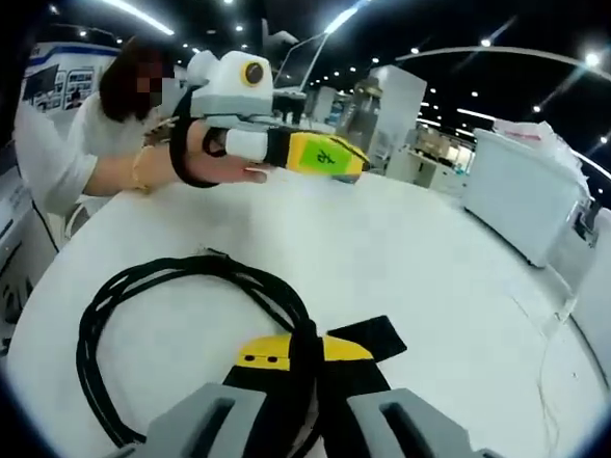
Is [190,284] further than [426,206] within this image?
No

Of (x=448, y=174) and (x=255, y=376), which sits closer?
(x=255, y=376)

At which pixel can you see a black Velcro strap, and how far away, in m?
(371, 339), 0.137 m

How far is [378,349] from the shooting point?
13.0cm

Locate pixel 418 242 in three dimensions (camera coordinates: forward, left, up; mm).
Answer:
(292, -165, -20)

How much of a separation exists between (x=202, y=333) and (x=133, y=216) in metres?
0.175

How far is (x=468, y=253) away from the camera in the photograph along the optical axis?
30.1 cm

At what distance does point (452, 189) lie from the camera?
2247mm

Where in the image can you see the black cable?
(168, 293)

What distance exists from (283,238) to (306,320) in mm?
110

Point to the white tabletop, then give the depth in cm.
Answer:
(459, 260), 27.5 cm

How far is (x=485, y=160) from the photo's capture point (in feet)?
1.593

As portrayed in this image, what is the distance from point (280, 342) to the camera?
92mm

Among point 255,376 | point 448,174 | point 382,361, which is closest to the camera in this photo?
point 255,376

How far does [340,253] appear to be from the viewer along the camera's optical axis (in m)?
0.227

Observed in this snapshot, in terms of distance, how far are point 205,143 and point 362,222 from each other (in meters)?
0.227

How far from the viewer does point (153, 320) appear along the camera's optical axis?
110 millimetres

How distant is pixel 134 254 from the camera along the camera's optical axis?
151 mm

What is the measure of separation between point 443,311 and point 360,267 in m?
0.098

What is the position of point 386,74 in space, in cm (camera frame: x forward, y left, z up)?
(369.8, -172.7, 340.4)
